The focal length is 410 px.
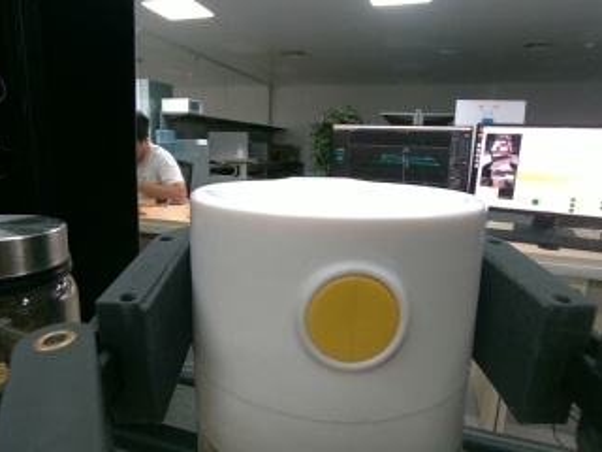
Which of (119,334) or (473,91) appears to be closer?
(119,334)

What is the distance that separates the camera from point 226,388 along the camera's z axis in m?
0.08

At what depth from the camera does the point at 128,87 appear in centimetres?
117.6

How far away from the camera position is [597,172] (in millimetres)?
1510

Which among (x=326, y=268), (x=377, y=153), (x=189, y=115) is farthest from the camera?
(x=189, y=115)

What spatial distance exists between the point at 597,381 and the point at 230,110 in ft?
18.77

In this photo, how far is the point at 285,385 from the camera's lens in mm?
71

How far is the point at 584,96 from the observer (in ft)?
14.83

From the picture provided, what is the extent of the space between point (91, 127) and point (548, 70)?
192.19 inches

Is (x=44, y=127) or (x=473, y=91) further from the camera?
(x=473, y=91)

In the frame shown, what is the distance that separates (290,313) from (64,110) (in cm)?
143.0

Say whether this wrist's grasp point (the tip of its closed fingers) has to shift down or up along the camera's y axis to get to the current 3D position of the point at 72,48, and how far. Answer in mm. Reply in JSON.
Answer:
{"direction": "up", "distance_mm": 541}

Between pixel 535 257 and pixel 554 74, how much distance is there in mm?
4188

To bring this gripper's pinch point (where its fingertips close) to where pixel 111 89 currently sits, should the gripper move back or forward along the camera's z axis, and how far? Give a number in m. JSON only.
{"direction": "forward", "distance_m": 1.078}

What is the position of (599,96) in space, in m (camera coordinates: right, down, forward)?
(3.214, -1.392, 4.477)

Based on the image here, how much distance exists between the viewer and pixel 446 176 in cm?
178.6

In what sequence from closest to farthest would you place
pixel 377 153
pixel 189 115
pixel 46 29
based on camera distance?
pixel 46 29 < pixel 377 153 < pixel 189 115

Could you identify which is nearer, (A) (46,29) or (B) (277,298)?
(B) (277,298)

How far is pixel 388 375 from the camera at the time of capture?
0.07 m

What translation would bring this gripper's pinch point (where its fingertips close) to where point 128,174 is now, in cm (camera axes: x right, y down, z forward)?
(-52.4, -16.2, 110.1)

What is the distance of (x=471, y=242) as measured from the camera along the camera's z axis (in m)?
0.08

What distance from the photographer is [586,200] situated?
5.016 ft

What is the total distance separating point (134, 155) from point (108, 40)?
13.35 inches

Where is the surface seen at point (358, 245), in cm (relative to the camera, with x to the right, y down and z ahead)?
(0.9, 0.3, 6.6)

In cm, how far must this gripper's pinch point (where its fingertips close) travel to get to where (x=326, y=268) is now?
4.7

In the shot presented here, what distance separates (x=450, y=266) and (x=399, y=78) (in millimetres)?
5396

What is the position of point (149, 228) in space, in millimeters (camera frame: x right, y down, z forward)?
(-568, 10, 1515)
